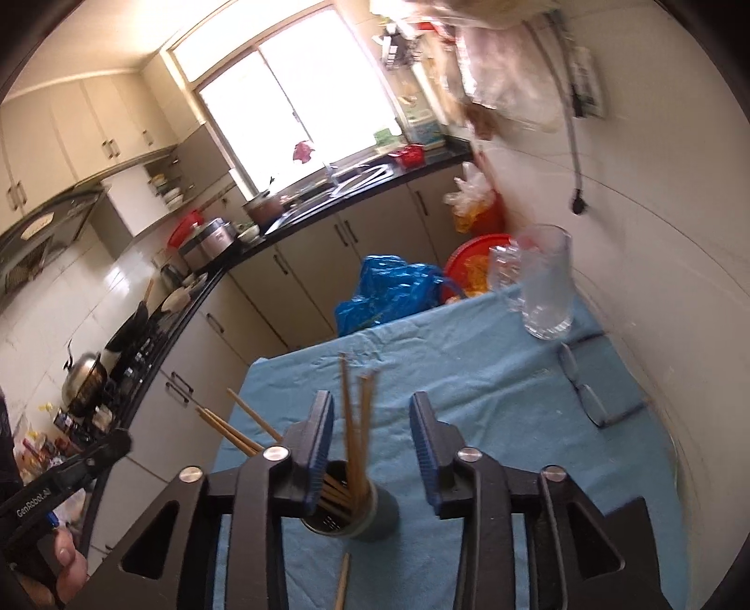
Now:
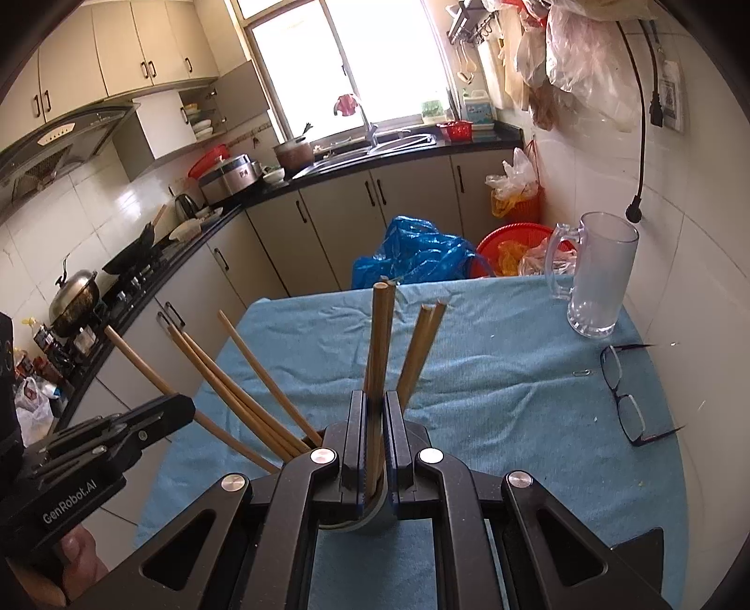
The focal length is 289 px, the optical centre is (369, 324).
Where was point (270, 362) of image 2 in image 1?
[276, 415]
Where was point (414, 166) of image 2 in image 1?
[377, 200]
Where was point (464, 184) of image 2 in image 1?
[426, 206]
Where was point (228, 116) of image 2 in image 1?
[194, 181]
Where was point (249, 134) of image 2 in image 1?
[217, 196]
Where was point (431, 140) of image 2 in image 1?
[388, 170]
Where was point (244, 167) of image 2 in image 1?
[219, 230]
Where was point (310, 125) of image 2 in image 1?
[272, 178]
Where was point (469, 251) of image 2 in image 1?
[437, 276]
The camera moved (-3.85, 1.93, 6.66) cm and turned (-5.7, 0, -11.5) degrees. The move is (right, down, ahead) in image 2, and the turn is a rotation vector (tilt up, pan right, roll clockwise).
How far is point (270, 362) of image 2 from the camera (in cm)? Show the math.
Match in image 1: (276, 415)
Lens distortion: too large to triangulate
Depth by eye ≈ 43.9 cm
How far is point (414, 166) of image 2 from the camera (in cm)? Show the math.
Match in image 1: (377, 200)
Lens distortion: too large to triangulate
Depth by eye ≈ 111.0 cm
